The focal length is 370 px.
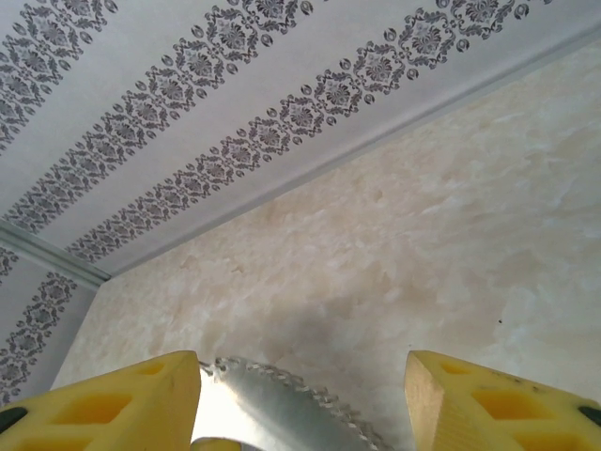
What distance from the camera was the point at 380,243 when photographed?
38.5cm

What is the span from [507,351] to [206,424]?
0.735 ft

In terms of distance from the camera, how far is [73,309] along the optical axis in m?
0.854

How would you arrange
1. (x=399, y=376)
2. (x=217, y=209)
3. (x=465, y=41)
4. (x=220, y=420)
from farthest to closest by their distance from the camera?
1. (x=217, y=209)
2. (x=465, y=41)
3. (x=399, y=376)
4. (x=220, y=420)

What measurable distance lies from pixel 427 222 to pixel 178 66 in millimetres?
362

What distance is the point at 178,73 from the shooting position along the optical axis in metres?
0.478

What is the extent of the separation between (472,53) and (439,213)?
20.2 cm

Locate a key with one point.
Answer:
(273, 413)

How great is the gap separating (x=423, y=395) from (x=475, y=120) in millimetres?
384

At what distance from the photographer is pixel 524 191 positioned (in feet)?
1.028

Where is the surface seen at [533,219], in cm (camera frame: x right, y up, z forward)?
(18.8, 0.8, 29.5)

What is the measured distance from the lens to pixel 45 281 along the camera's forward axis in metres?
0.829

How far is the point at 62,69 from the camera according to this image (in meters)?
0.491

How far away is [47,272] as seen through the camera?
2.748 ft

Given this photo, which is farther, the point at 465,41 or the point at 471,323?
the point at 465,41

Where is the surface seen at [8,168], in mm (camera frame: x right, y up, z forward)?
(-523, 109, 655)

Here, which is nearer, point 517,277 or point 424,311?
point 517,277

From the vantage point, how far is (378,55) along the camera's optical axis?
431 millimetres
